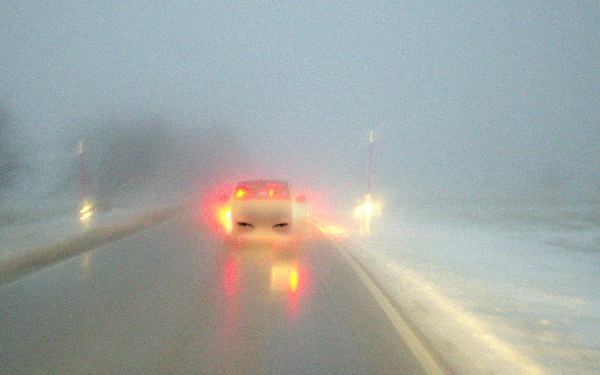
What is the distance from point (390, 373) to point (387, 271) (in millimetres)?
8237

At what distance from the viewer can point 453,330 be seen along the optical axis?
404 inches

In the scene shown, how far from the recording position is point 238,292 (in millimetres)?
13301

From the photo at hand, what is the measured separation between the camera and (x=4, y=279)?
1519 cm

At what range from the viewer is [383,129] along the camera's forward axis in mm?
25729

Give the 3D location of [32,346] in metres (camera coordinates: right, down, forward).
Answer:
(-2.28, 1.38, 9.18)

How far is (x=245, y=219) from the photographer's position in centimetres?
2160

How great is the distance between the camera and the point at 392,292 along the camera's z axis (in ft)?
44.8

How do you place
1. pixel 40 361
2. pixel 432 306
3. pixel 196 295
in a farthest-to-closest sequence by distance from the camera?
pixel 196 295
pixel 432 306
pixel 40 361

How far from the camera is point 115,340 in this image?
382 inches

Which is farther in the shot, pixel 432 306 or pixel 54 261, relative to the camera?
pixel 54 261

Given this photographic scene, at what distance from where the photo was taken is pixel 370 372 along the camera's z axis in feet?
26.3

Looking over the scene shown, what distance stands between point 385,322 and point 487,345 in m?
1.52

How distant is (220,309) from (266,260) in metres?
10.00

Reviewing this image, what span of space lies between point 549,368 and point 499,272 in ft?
27.5

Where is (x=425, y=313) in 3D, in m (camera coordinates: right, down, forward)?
(1.37, 1.38, 11.51)

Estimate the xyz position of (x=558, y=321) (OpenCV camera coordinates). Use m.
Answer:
(2.74, 1.43, 11.25)

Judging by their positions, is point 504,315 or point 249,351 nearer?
point 249,351

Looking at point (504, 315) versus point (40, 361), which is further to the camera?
point (504, 315)

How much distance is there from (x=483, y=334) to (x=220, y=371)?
3.01 m

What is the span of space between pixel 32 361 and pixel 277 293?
13270mm

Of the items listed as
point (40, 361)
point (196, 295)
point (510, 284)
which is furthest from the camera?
point (510, 284)

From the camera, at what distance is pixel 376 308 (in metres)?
11.8
